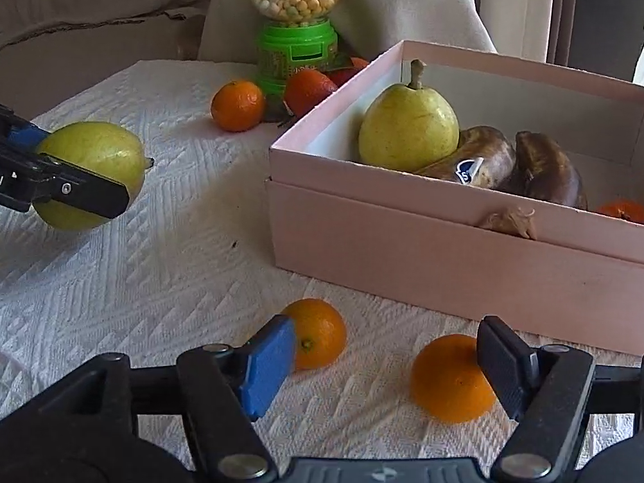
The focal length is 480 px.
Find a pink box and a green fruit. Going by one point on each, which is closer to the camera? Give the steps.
Pink box: pixel (594, 279), depth ≈ 17.9 cm
Green fruit: pixel (409, 128), depth ≈ 26.6 cm
Comparison: 17.9 < 26.6
Closer: pink box
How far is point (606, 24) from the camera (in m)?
0.872
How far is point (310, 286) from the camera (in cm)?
22.8
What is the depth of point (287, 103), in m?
0.362
